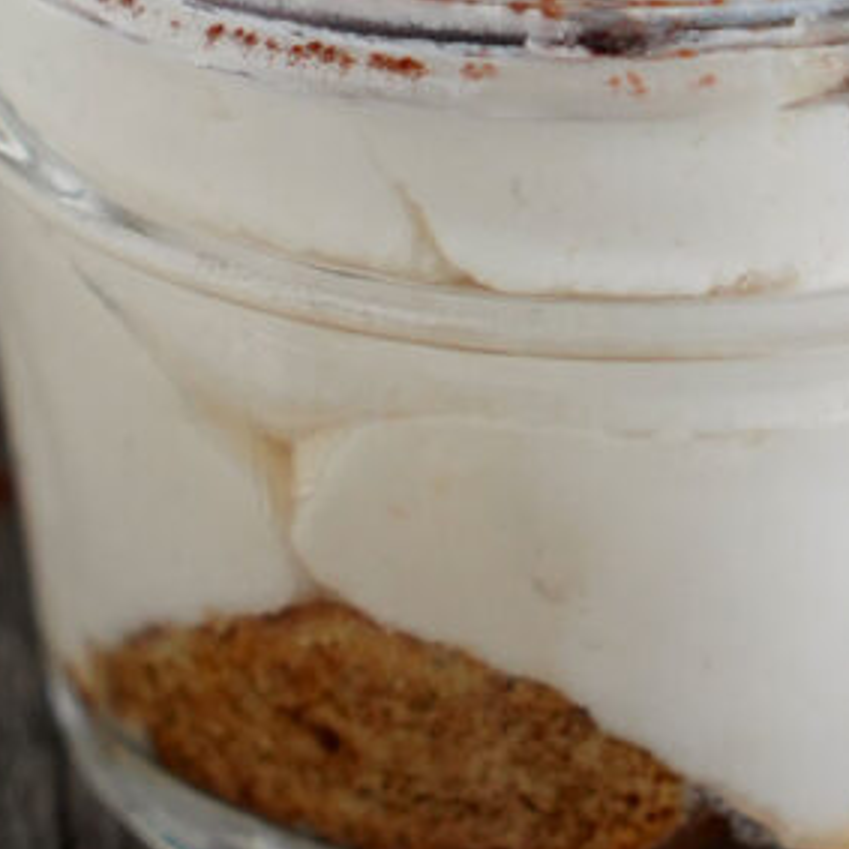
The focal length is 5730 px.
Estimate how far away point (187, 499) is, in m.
0.29
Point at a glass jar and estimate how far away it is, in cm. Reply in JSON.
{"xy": [616, 289], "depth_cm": 27.3}
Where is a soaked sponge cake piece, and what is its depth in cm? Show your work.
Pixel: (397, 745)
Edges: (97, 658), (688, 832)
Size in pixels = √((688 − 97)² + (832 − 658)²) = 616 px
Actual size ≈ 3.1 cm
Depth = focal length × actual size / size in pixels = 5730 × 3.1 / 616 = 28.8 cm
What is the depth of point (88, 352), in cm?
29.2
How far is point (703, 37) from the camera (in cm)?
26.7
